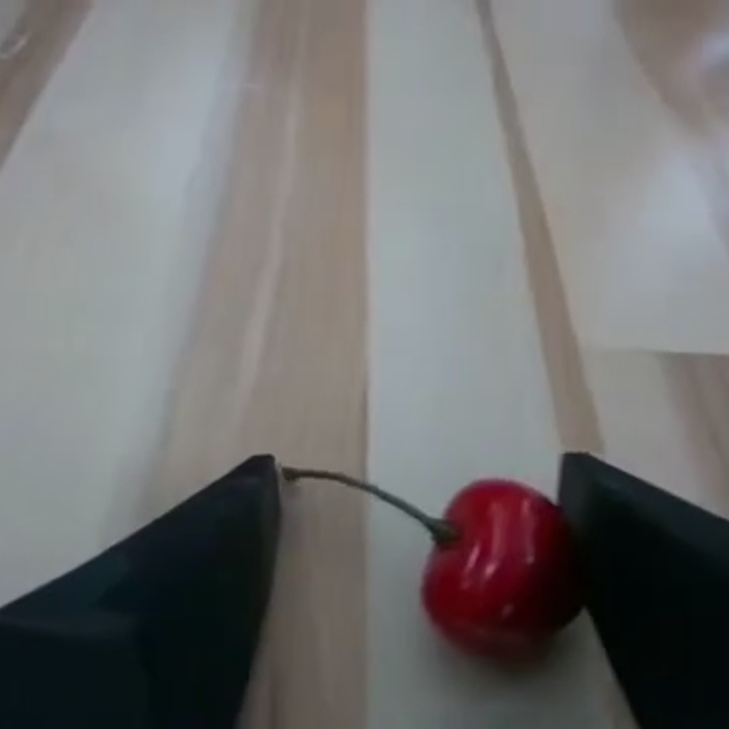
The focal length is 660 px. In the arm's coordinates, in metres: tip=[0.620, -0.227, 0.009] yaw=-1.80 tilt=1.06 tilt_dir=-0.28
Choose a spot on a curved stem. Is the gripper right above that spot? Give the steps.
Curved stem: at (438, 527)
Spot straight below the gripper: (410, 492)
Error right in the picture ≈ 0.002 m
Error up in the picture ≈ -0.011 m
Picture right, in the arm's axes = (cos(yaw), sin(yaw)) = (cos(-1.80), sin(-1.80)) = (-0.227, -0.974)
Picture up, in the arm's axes = (-sin(yaw), cos(yaw)) = (0.974, -0.227)
Move = error right × picture right + error up × picture up = 0.002 × (-0.227, -0.974) + (-0.011) × (0.974, -0.227) = (-0.011, 0.001) m
Target = tip + move = (0.620, -0.227) + (-0.011, 0.001) = (0.609, -0.226) m
Distance to move = √((-0.011)² + 0.001²) = 0.011 m
Lined up (within 0.02 m)? 0.011 < 0.02, so yes
